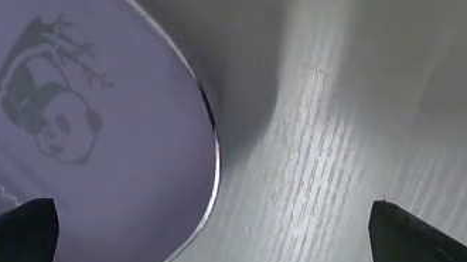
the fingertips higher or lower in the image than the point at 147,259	higher
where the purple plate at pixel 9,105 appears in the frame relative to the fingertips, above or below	above
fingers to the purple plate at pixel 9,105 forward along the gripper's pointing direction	0.074 meters
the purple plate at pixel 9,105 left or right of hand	left
